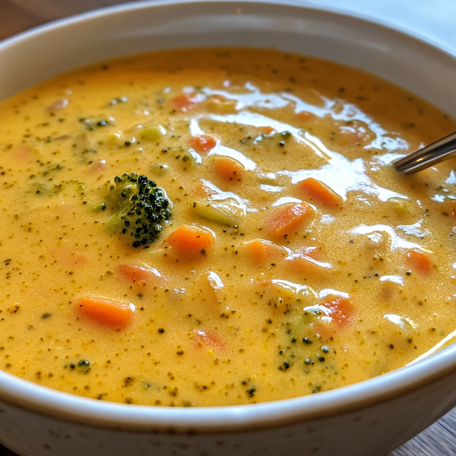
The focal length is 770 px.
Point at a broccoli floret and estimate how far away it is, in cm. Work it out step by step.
Position in the image: (136, 208)
Edges: (126, 173), (148, 246)
Apparent size = √((148 - 126)² + (246 - 173)²) = 76 px
Physical size ≈ 2.3 cm
Distance from the camera = focal length × physical size / apparent size = 770 × 2.3 / 76 = 23.3 cm
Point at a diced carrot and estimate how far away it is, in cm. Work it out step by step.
Position in the image: (105, 312)
Edges: (75, 306), (132, 318)
Apparent size = √((132 - 75)² + (318 - 306)²) = 58 px
Physical size ≈ 1.7 cm
Distance from the camera = focal length × physical size / apparent size = 770 × 1.7 / 58 = 22.6 cm
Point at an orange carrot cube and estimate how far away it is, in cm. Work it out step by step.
Position in the image: (288, 220)
Edges: (266, 232), (312, 207)
Apparent size = √((312 - 266)² + (232 - 207)²) = 52 px
Physical size ≈ 1.6 cm
Distance from the camera = focal length × physical size / apparent size = 770 × 1.6 / 52 = 23.7 cm
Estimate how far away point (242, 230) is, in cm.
23.9
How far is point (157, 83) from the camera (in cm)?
30.6
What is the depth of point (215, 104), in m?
0.29
